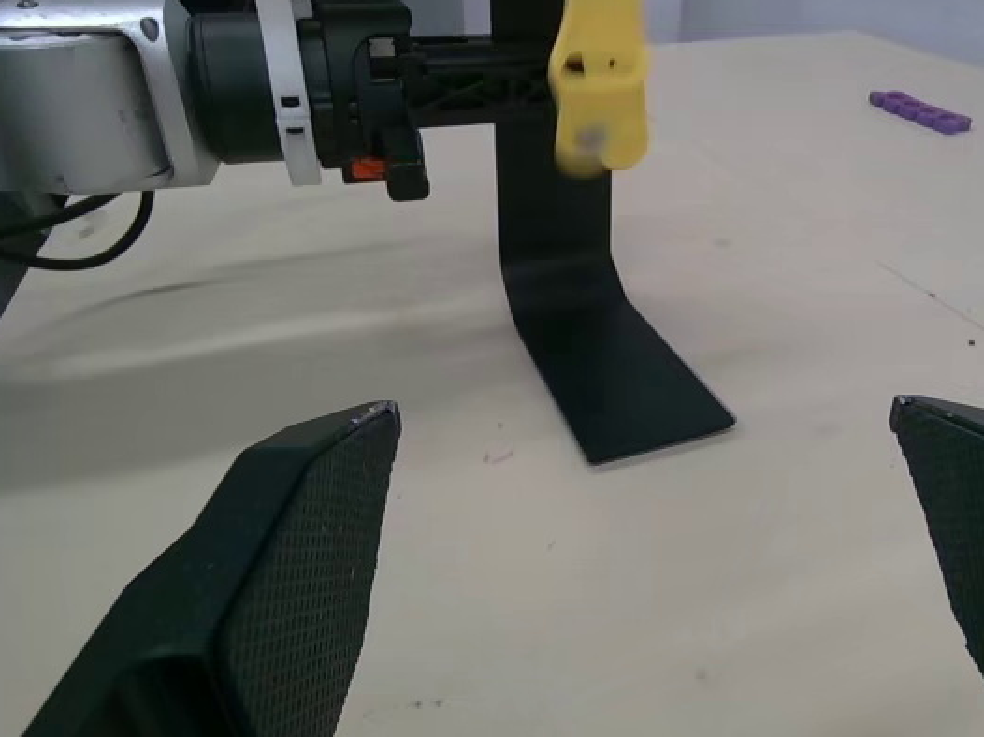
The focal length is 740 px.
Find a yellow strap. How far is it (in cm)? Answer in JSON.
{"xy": [599, 55], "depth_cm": 20.8}
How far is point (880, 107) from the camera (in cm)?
60.5
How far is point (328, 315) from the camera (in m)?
0.309
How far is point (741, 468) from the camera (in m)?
0.234
